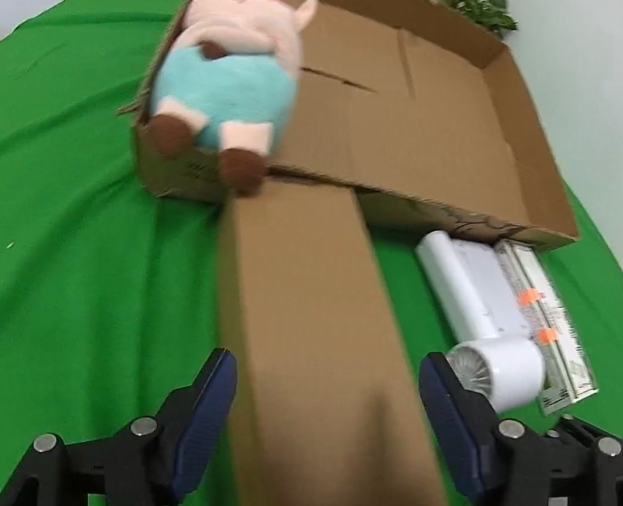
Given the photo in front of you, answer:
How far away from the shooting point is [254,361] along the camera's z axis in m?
0.151

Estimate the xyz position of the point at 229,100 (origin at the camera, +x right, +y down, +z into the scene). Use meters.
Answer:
(-0.047, -0.087, 0.190)

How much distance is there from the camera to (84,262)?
19.4 cm

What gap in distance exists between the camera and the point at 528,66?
82.7 cm

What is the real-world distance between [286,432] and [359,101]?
1.075ft

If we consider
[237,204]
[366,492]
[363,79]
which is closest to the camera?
[366,492]

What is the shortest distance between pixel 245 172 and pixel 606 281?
61.7 cm

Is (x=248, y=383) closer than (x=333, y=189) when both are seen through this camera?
Yes

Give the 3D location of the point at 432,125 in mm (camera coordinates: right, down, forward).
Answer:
(142, -152, 390)

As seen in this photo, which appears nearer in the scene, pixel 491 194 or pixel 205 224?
pixel 205 224

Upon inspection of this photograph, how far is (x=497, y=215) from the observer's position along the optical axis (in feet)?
1.253

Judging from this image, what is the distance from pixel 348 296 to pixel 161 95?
6.30 inches

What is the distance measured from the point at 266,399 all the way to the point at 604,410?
1.321ft

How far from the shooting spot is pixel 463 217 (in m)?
0.282

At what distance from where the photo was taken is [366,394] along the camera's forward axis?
0.521 ft

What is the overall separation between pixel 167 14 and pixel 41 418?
0.580 meters

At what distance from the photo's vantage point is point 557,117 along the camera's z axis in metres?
0.740

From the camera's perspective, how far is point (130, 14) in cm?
42.8

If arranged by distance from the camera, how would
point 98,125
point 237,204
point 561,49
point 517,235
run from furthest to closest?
point 561,49, point 517,235, point 98,125, point 237,204

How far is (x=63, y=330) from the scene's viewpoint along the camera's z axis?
0.167 m

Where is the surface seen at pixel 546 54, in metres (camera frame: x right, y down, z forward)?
(0.670, -0.582, 0.754)

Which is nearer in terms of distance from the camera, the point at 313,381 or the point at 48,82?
the point at 313,381

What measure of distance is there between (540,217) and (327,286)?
0.354 metres
